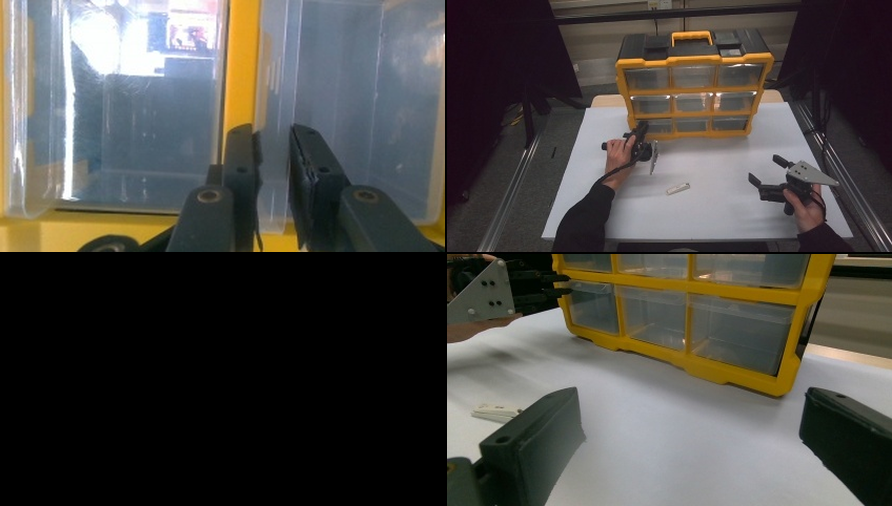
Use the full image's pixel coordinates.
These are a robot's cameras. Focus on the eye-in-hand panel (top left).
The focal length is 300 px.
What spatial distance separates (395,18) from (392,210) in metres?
0.072

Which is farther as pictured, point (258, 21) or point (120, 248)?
point (258, 21)

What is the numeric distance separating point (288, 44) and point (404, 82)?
48mm

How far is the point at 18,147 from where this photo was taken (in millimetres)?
118

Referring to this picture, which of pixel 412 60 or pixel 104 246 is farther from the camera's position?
pixel 412 60

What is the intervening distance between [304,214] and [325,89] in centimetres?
5.0

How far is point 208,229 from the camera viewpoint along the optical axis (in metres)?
0.060

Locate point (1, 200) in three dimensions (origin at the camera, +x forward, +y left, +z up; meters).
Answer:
(0.118, 0.084, -0.029)

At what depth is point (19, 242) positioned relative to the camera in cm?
9.8

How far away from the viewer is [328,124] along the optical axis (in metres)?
0.111

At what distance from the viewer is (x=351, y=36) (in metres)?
0.104

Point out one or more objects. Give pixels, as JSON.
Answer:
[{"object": "transparent drawer", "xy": [355, 104]}]

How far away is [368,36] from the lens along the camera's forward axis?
104mm

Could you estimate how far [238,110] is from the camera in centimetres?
9.8

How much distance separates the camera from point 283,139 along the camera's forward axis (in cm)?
9.5

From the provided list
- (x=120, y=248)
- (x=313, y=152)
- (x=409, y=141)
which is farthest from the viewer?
(x=409, y=141)

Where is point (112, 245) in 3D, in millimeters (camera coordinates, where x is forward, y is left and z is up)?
(63, 23, -25)

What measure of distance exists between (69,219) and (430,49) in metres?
0.137
